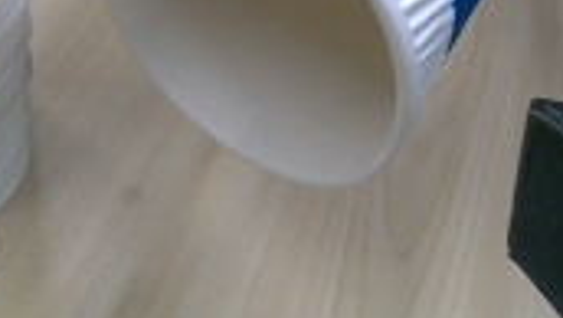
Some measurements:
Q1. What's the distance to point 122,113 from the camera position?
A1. 23.1 centimetres.

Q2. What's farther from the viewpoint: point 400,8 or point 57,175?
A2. Point 57,175.

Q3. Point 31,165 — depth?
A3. 20.9 centimetres.

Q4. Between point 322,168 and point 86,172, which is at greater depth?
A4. Point 86,172.

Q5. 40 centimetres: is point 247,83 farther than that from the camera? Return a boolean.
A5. False

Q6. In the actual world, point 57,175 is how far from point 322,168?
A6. 10.0 centimetres.

